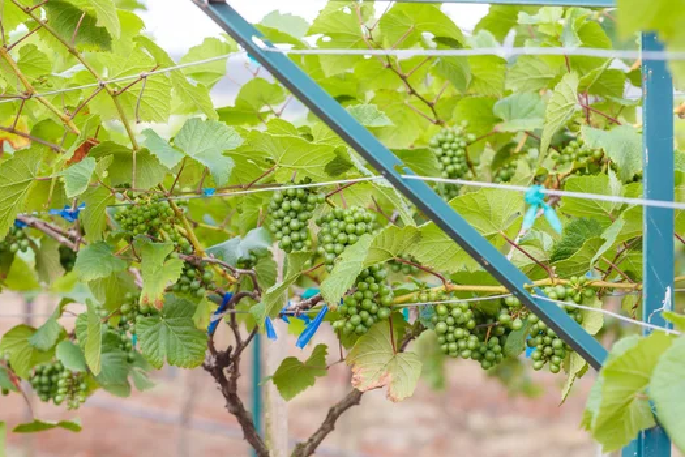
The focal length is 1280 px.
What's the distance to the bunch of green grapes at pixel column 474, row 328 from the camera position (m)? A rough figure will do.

1.84 metres.

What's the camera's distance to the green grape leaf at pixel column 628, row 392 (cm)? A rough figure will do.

144 centimetres.

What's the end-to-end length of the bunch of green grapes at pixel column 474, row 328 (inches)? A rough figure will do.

5 inches.

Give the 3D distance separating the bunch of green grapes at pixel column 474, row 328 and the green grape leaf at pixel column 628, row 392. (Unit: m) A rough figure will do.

0.42 metres.

